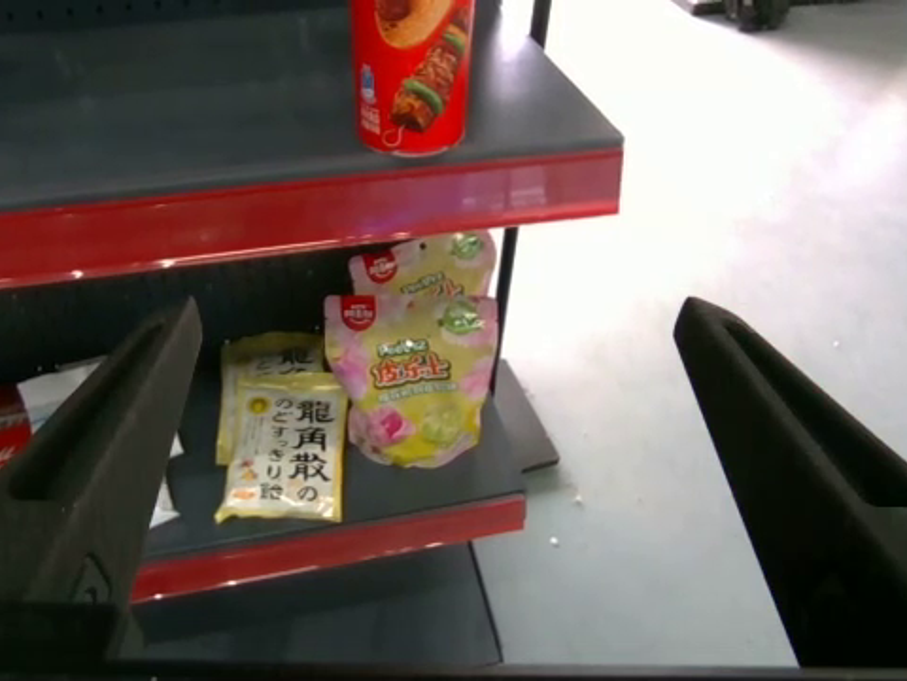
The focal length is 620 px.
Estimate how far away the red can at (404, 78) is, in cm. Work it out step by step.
True size ~ 6.2 cm
Edges: (356, 78), (469, 78)
Apparent size = 469 - 356 = 113 px
Depth = focal length * true size / apparent size = 620 * 6.2 / 113 = 34.0 cm
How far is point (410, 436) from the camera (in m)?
0.684
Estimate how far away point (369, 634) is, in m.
1.027
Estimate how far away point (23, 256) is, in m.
0.342
